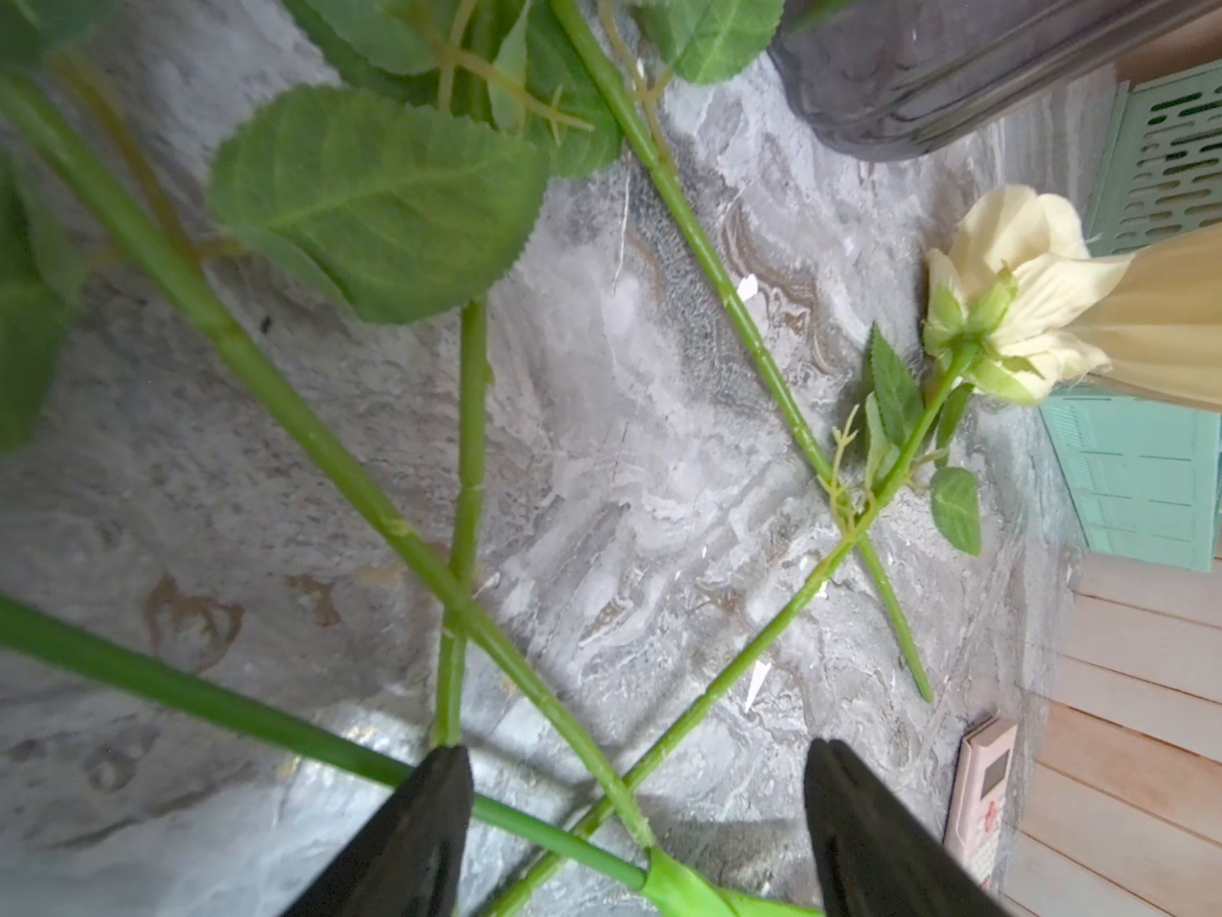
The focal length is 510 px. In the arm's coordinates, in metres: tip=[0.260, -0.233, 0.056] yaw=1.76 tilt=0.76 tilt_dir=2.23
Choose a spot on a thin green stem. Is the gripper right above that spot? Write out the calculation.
Thin green stem: at (78, 170)
Spot straight below the gripper: (536, 672)
Error right in the picture ~ -0.065 m
Error up in the picture ~ 0.090 m
Picture right, in the arm's axes = (cos(yaw), sin(yaw)) = (cos(1.76), sin(1.76)) = (-0.188, 0.982)
Picture up, in the arm's axes = (-sin(yaw), cos(yaw)) = (-0.982, -0.188)
Move = error right * picture right + error up * picture up = -0.065 * (-0.188, 0.982) + 0.090 * (-0.982, -0.188) = (-0.076, -0.081) m
Goal = tip + move = (0.260, -0.233) + (-0.076, -0.081) = (0.184, -0.314) m
Length of the move = sqrt((-0.076)**2 + (-0.081)**2) = 0.111 m
Lined up (within 0.02 m)? 0.111 >= 0.02, so no
